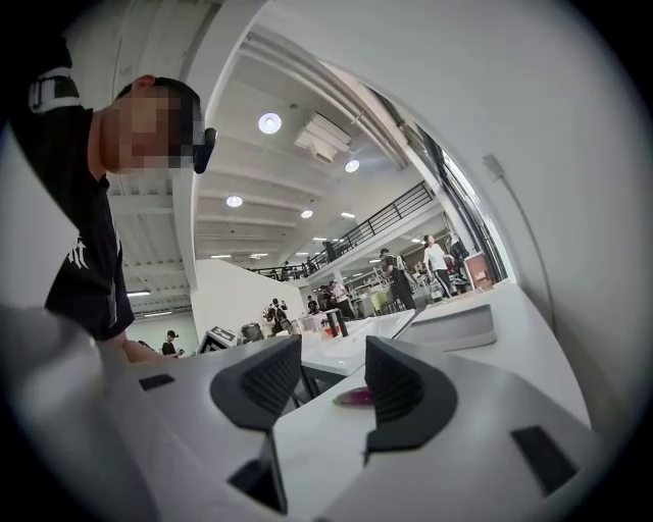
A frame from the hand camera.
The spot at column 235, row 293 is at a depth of 403 centimeters.
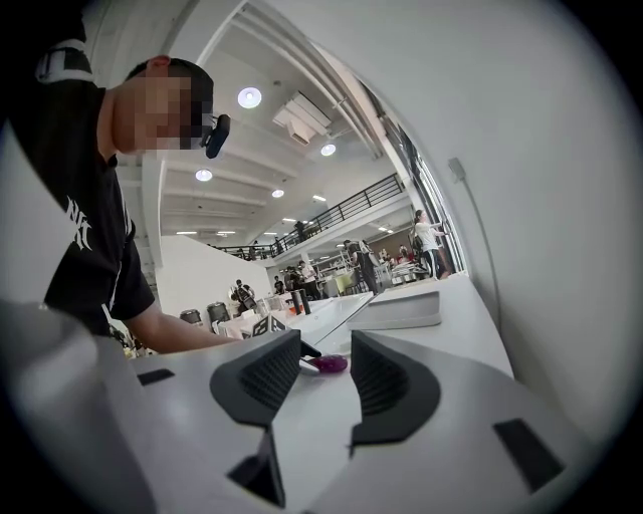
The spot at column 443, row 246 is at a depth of 252 centimeters.
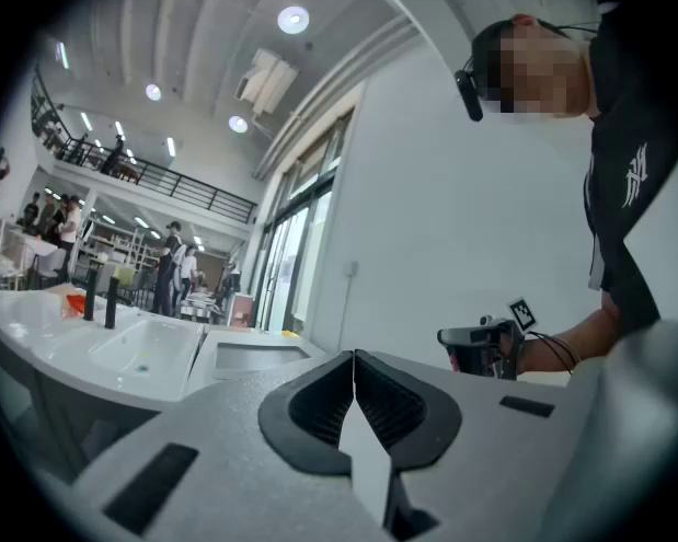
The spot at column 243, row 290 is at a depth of 341 centimeters.
